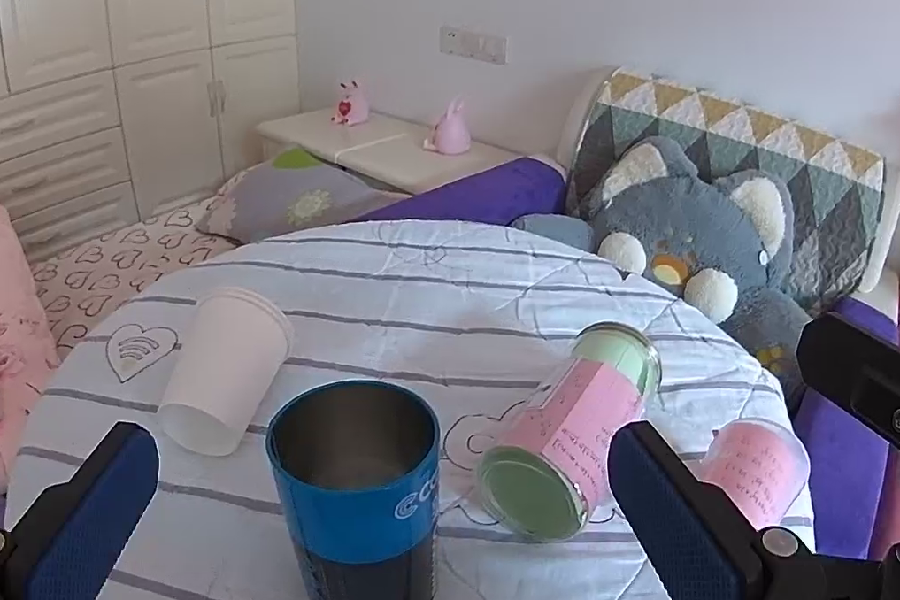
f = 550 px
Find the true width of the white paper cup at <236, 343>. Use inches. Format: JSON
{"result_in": 2.4}
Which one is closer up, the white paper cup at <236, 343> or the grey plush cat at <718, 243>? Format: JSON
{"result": "white paper cup"}
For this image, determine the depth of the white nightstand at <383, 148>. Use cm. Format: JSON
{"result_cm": 159.7}
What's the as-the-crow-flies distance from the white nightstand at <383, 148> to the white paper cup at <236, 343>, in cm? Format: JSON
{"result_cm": 133.2}
